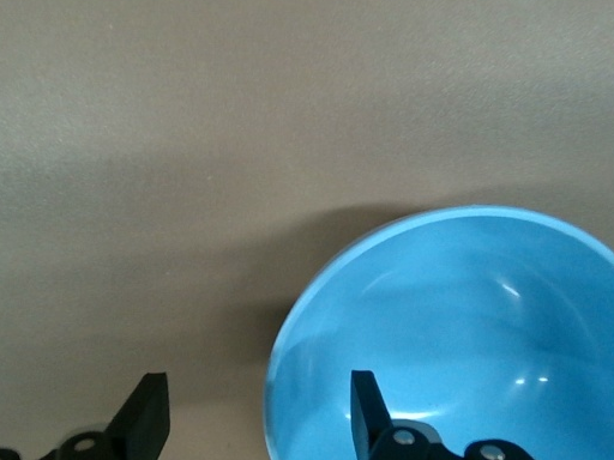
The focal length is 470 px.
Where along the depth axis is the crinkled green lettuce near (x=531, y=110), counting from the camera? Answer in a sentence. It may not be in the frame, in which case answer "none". none
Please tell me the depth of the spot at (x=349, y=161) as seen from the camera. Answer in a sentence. The spot at (x=349, y=161) sits 19.2 cm from the camera.
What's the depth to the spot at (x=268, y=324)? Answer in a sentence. The distance between the lens and the spot at (x=268, y=324) is 20.4 cm.
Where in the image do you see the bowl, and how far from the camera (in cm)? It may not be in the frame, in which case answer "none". (x=491, y=320), 19.7 cm
